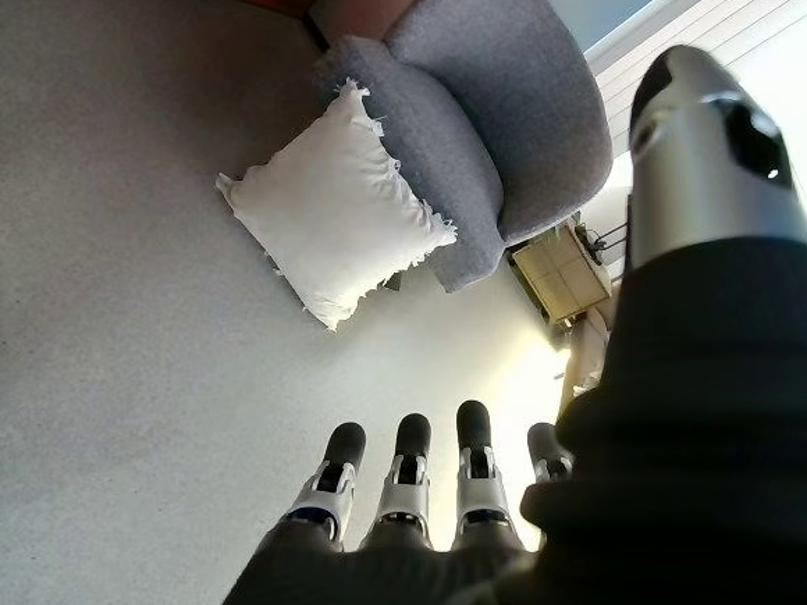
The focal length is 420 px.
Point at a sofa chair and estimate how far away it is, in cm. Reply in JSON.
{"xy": [473, 107], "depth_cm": 132.3}
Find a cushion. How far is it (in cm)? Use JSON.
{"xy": [337, 206], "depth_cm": 84.5}
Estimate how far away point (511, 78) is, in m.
1.268
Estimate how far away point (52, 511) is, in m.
0.520
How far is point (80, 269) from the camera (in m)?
0.643
